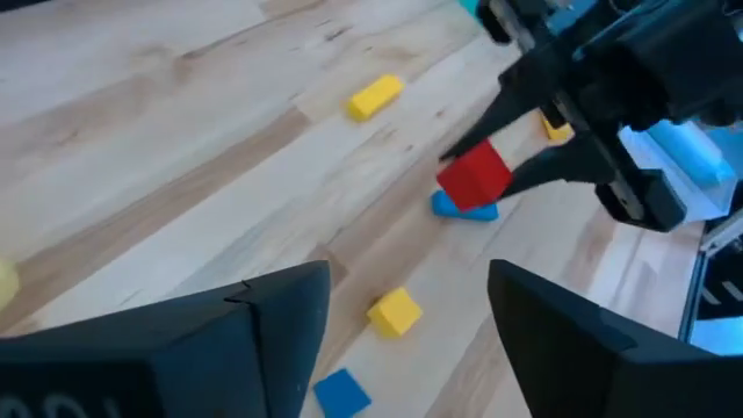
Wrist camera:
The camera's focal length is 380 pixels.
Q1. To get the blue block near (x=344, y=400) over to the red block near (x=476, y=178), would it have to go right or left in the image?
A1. right

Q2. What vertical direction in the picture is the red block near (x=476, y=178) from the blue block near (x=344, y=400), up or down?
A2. up

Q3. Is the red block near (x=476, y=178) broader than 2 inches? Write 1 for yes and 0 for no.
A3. 0

